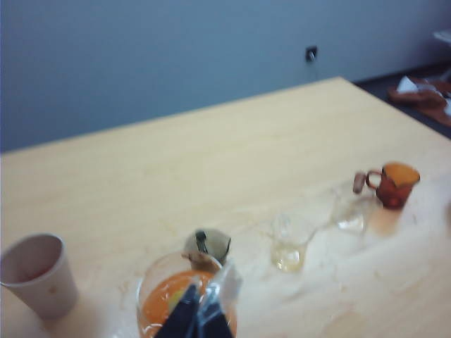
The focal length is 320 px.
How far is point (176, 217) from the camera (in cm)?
54.6
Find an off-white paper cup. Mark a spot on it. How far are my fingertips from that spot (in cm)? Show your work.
Where the fingertips would meet: pixel (200, 298), depth ≈ 9.5 cm
Off-white paper cup: pixel (32, 283), depth ≈ 34.9 cm
Ahead = object depth - fingertip depth = 34.9 - 9.5 = 25.4 cm
Right of the fingertips ≈ -20.8 cm
Down from the fingertips ≈ 8.6 cm
Straight-line distance = √(ahead² + right² + down²) = √(25.4² + (-20.8)² + 8.6²) = 33.9 cm
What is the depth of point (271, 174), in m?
0.63
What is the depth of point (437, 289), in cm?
44.1
